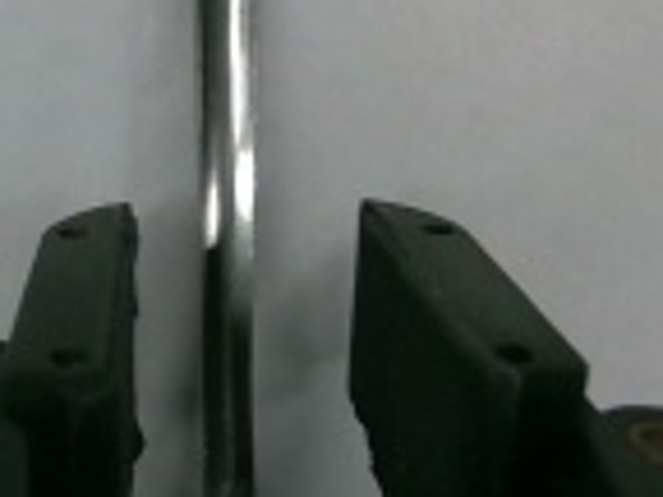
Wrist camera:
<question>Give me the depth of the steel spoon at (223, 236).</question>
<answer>105 mm</answer>
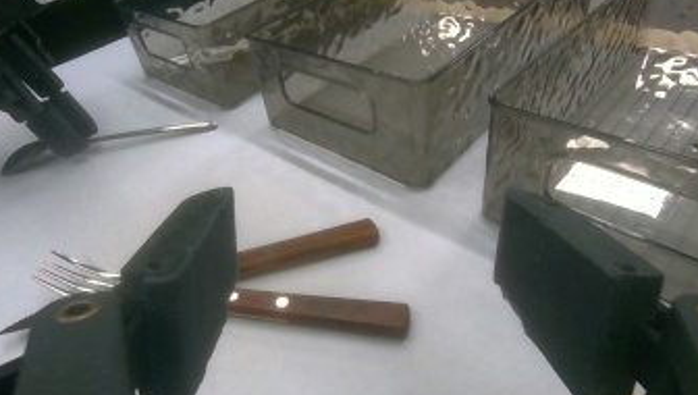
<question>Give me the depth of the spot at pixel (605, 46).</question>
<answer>319 mm</answer>
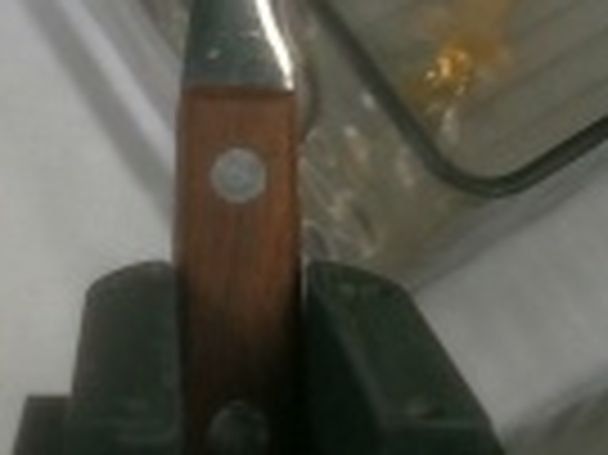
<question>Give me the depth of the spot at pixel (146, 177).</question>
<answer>226 mm</answer>
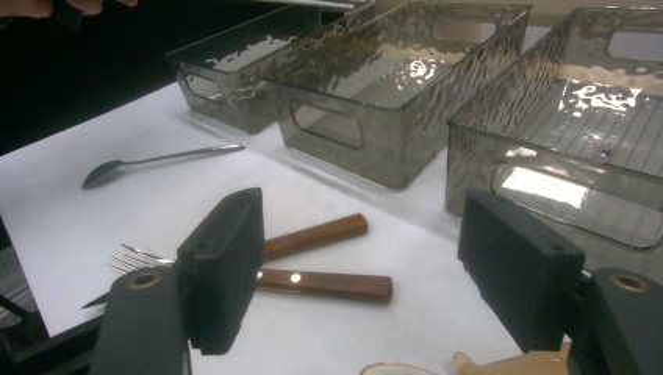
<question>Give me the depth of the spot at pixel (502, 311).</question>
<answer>77 mm</answer>
